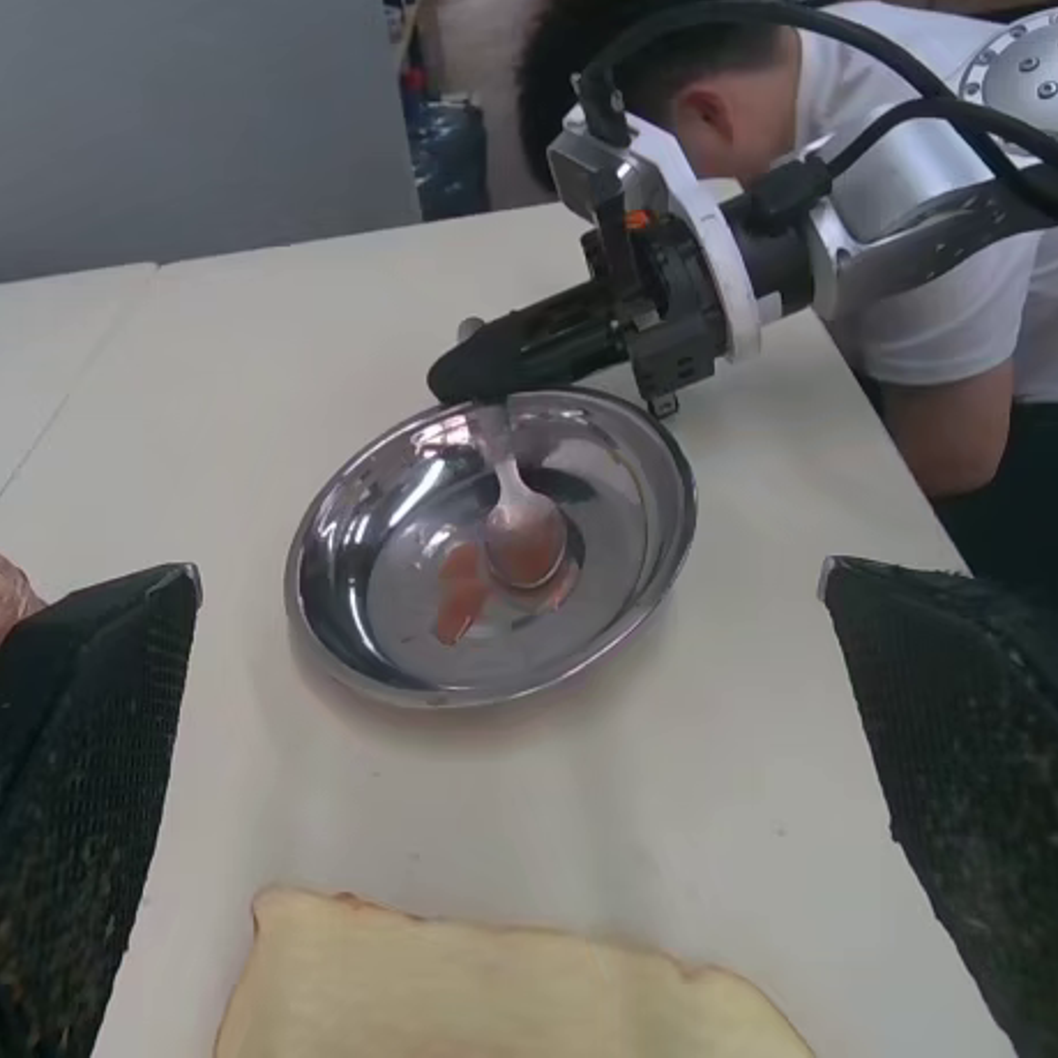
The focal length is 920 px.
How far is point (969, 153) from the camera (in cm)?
27.8
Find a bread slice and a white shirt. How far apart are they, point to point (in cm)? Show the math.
Bread slice: at (349, 978), depth ≈ 21.5 cm
White shirt: at (962, 337), depth ≈ 53.0 cm
Difference across the image ≈ 39.2 cm
Depth difference = 53.0 - 21.5 = 31.5 cm
Total distance = √(difference across the image² + depth difference²) = √(39.2² + 31.5²) = 50.3 cm
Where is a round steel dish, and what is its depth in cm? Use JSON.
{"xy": [383, 549], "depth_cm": 33.4}
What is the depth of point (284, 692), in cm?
30.0
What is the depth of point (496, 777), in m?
0.262
